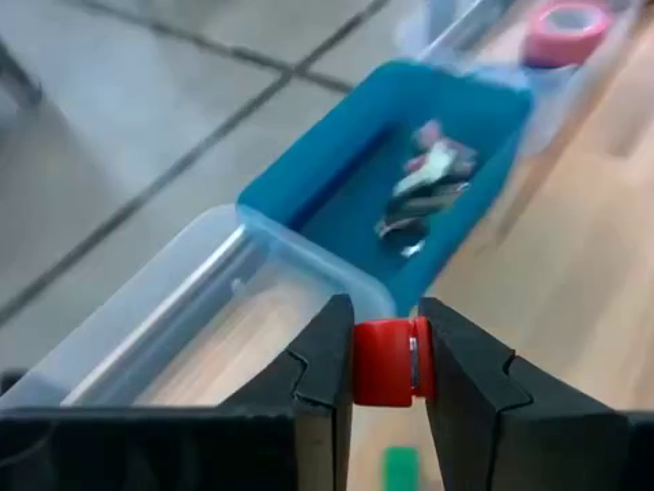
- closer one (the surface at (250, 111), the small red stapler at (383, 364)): The small red stapler at (383, 364)
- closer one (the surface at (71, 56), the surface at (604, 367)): The surface at (604, 367)
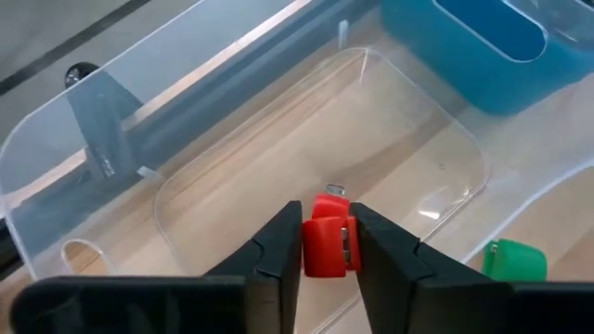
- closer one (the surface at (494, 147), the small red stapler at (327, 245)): The small red stapler at (327, 245)
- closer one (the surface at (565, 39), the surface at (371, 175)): The surface at (565, 39)
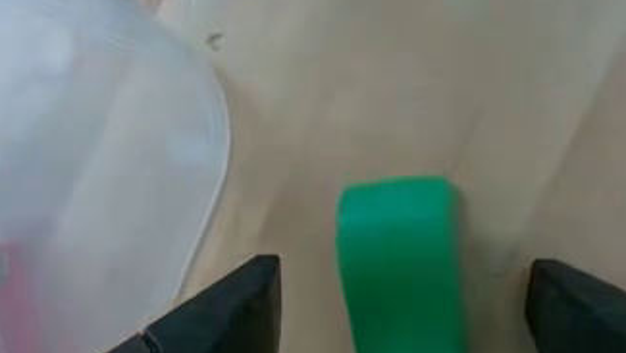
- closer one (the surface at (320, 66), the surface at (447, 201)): The surface at (447, 201)
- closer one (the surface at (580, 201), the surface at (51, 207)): The surface at (580, 201)
